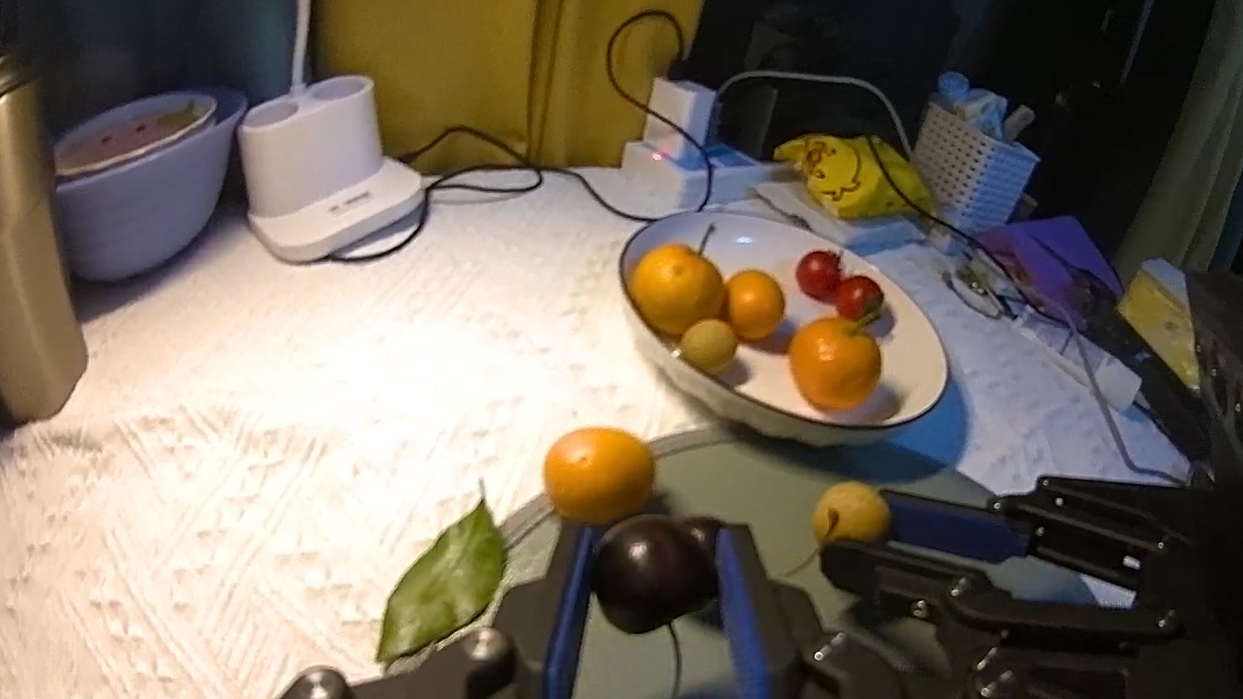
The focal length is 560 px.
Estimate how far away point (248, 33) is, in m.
0.202
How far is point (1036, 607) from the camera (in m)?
0.108
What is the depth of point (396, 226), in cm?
29.7
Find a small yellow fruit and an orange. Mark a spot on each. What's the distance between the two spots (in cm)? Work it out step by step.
Small yellow fruit: pixel (853, 511), depth: about 16.6 cm
Orange: pixel (597, 470), depth: about 16.9 cm
Gap in the image plane: about 8.2 cm
Depth gap = 16.9 - 16.6 = 0.3 cm
Straight-line distance = sqrt(gap in the image plane^2 + depth gap^2) = sqrt(8.2^2 + 0.3^2) = 8.2 cm
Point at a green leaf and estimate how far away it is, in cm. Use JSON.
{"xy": [451, 585], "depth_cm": 15.8}
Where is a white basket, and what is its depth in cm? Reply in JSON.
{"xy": [974, 175], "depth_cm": 42.4}
